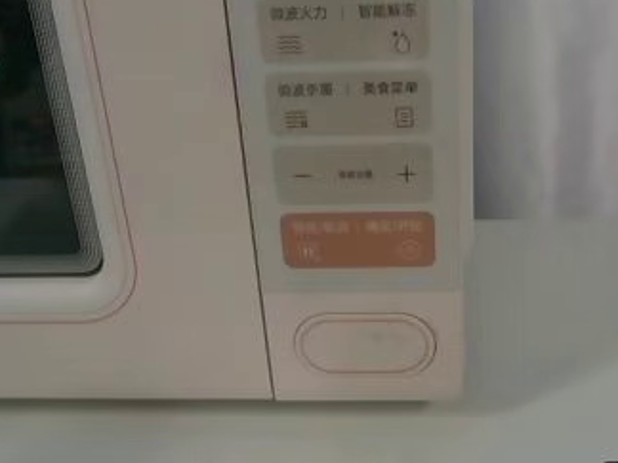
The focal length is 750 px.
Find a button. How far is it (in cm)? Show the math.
Location: (365, 345)
Endpoints: (296, 343), (433, 343)
Size in the image = 433 − 296 = 137 px
Real size ≈ 5.6 cm
Depth = focal length × real size ÷ size in the image = 750 × 5.6 ÷ 137 = 30.7 cm
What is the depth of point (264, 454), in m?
0.309
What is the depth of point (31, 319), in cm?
30.8
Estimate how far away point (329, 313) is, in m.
0.300
